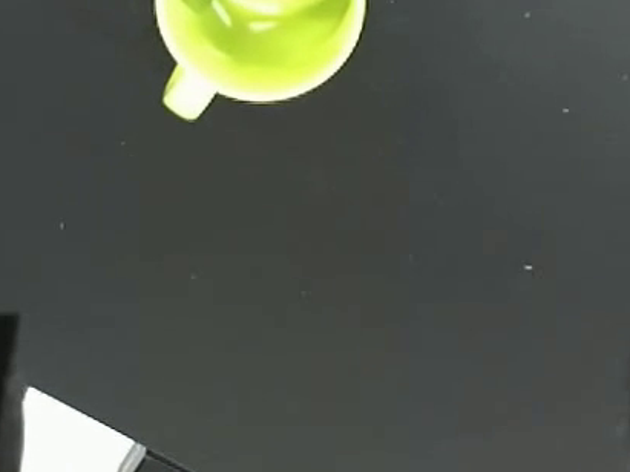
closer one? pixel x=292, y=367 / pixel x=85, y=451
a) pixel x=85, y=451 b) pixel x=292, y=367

b

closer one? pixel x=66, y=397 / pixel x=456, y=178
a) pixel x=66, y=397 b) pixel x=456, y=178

b

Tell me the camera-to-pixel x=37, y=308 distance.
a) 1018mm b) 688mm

b

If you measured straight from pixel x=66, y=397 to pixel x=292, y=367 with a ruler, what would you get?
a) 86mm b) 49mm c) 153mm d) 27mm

c

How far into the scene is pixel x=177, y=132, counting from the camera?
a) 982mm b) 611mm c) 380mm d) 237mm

b

